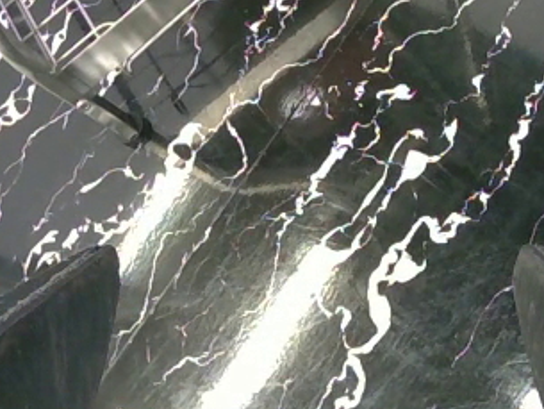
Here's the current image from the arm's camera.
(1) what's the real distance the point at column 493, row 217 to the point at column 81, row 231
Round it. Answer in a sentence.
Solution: A straight line from the point at column 493, row 217 to the point at column 81, row 231 would be 11 inches long.
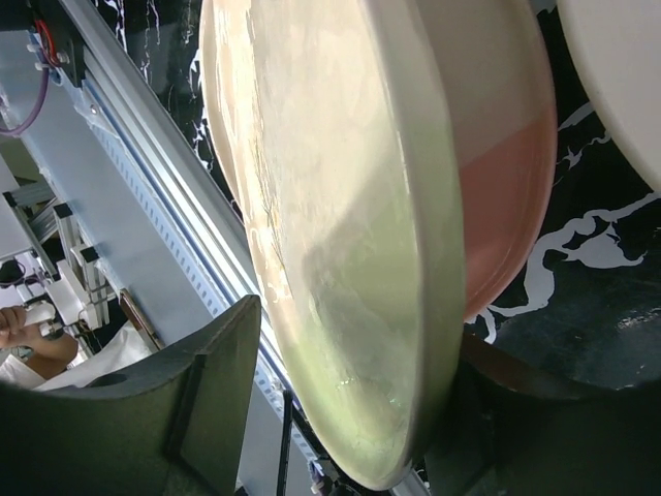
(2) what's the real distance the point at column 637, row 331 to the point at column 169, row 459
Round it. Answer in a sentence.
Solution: A straight line from the point at column 637, row 331 to the point at column 169, row 459 would be 6 inches long.
